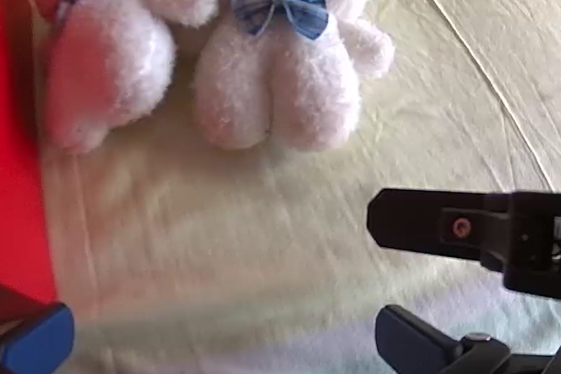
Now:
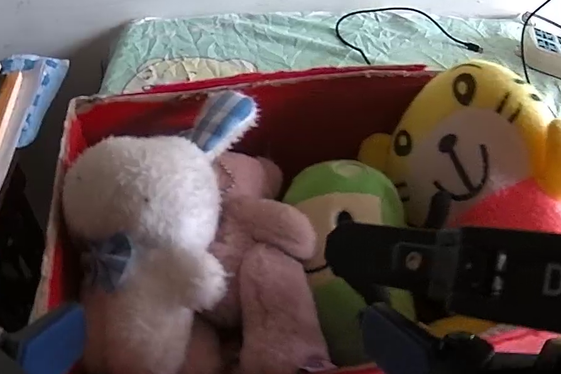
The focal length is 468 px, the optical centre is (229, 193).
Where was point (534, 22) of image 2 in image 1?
out of view
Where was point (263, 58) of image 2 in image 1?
out of view
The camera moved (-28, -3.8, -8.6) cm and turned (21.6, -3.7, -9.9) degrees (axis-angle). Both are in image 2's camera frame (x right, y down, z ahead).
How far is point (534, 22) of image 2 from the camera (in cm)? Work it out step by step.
Same point in image 1: out of view, so can't triangulate
Depth ≈ 58.6 cm
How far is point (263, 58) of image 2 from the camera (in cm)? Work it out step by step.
Same point in image 1: out of view, so can't triangulate
Depth ≈ 54.2 cm
